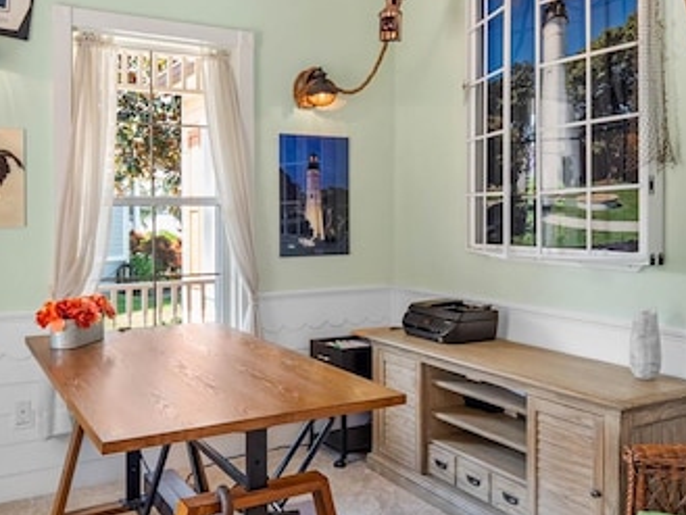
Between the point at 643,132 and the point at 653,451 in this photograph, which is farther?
the point at 643,132

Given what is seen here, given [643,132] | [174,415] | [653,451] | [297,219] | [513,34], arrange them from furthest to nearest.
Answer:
[297,219] > [513,34] > [643,132] > [653,451] > [174,415]

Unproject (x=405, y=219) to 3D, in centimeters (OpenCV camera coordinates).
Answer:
(41, -26, 453)

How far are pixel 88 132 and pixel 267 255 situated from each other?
1.29 m

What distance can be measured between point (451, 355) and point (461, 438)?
483mm

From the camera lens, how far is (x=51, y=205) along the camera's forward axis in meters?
3.45

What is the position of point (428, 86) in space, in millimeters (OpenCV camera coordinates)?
(541, -1102, 4280)

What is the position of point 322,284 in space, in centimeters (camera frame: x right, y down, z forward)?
(-14, 17, 437)

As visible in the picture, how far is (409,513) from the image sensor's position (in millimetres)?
3370

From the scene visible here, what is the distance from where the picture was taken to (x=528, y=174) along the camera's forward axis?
3516 mm

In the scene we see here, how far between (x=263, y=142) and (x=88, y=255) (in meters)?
1.26

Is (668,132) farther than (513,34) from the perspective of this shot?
No

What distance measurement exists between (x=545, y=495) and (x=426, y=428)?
2.70 feet

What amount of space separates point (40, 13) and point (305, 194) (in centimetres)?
184

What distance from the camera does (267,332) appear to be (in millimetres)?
4156

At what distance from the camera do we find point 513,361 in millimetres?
3217

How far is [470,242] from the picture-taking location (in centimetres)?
394

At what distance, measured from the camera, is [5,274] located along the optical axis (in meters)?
3.35

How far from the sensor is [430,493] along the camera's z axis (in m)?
3.48

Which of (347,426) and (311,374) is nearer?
(311,374)

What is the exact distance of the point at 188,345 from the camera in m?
2.76

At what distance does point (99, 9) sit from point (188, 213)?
4.09 ft

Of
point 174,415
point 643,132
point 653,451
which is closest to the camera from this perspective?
point 174,415
